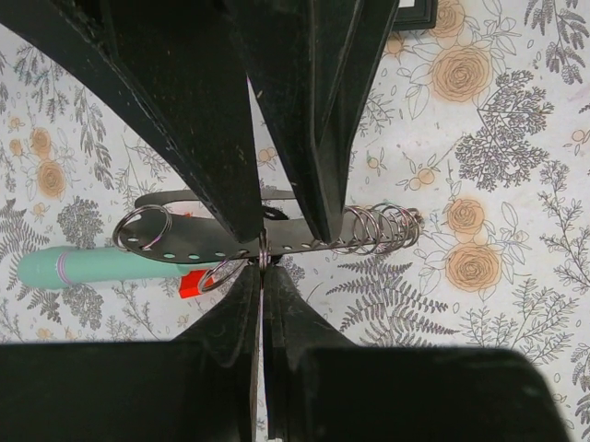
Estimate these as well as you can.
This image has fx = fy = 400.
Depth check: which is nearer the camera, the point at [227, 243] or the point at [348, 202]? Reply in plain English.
Weighing the point at [227, 243] against the point at [348, 202] for camera distance, the nearer is the point at [227, 243].
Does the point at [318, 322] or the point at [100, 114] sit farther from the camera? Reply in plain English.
As for the point at [318, 322] and the point at [100, 114], the farther away is the point at [100, 114].
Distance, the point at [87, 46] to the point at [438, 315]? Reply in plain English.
The 3D distance between the point at [87, 46] and the point at [438, 315] comes to 0.320 m.
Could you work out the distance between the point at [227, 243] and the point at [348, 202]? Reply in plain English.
The estimated distance from the point at [348, 202] to the point at [227, 243] is 0.204 m.
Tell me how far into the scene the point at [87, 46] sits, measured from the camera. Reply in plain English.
From where the picture was taken, the point at [87, 46] is about 0.080 m away.
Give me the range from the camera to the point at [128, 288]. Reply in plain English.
Looking through the camera, the point at [128, 288] is about 0.415 m away.
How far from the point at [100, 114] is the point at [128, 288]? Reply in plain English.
Measured in 3D, the distance from the point at [128, 288] to the point at [100, 114] is 0.183 m.
